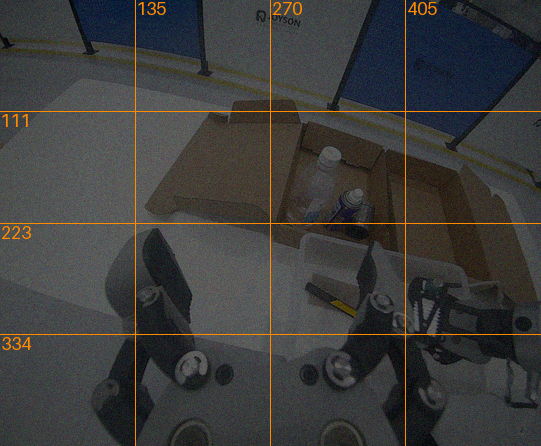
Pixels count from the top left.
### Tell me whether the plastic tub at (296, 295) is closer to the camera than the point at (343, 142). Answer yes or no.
Yes

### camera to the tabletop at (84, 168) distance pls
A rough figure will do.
About 44 centimetres

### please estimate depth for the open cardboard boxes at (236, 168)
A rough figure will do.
About 45 centimetres

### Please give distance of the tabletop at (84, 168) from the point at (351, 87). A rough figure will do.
About 246 centimetres

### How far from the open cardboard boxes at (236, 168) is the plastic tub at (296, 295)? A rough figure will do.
About 30 centimetres

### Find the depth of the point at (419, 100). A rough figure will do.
About 196 centimetres

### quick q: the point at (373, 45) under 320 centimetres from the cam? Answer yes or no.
Yes

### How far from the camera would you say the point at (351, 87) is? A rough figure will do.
About 203 centimetres

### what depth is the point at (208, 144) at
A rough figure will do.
About 51 centimetres

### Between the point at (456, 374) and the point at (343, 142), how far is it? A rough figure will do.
About 55 centimetres

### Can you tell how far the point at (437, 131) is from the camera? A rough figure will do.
About 216 centimetres

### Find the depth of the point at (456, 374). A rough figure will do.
About 34 centimetres

